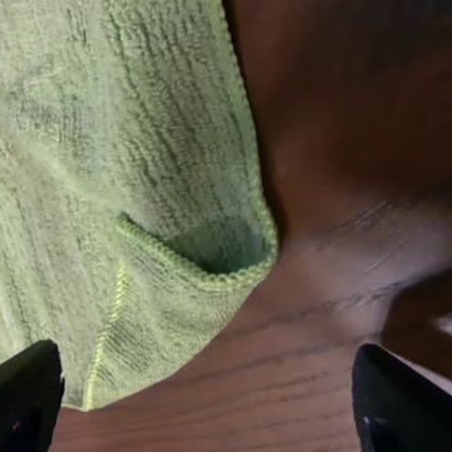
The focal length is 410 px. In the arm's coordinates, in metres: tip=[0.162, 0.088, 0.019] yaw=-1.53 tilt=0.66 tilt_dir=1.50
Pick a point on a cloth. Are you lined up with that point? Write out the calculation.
Cloth: at (65, 114)
Going straight down, the gripper lands at: (271, 312)
Offset right in the picture ≈ -0.085 m
Offset up in the picture ≈ 0.052 m
Picture right, in the arm's axes = (cos(yaw), sin(yaw)) = (cos(-1.53), sin(-1.53)) = (0.041, -0.999)
Picture up, in the arm's axes = (-sin(yaw), cos(yaw)) = (0.999, 0.041)
Move = offset right × picture right + offset up × picture up = -0.085 × (0.041, -0.999) + 0.052 × (0.999, 0.041) = (0.048, 0.087) m
New position = tip + move = (0.162, 0.088) + (0.048, 0.087) = (0.210, 0.175) m
Length of the move = √(0.048² + 0.087²) = 0.099 m
Lined up (within 0.02 m)? 0.099 ≥ 0.02, so no
